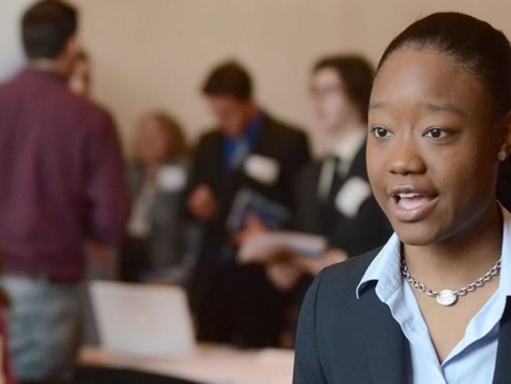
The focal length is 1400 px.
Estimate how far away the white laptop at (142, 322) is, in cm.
410.2
